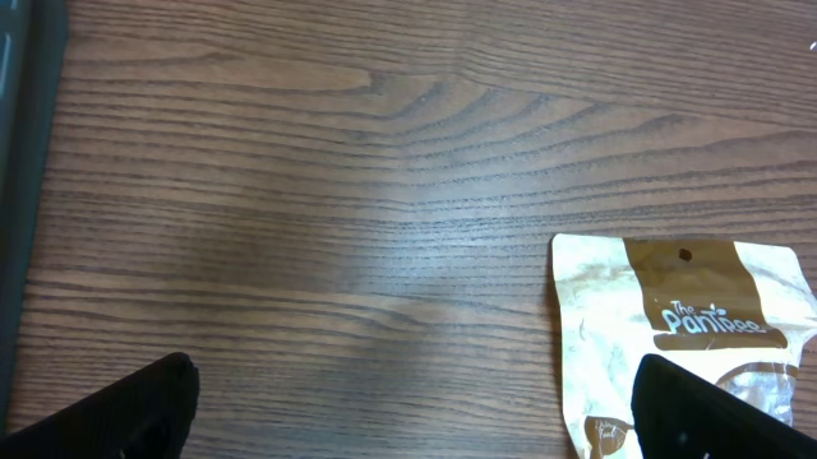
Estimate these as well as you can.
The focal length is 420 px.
Seen from the wrist camera, the bag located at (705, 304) is offset from the fingertips by 6.4 inches to the right.
The gripper's remaining advance to be level with the bag is 4.5 inches.
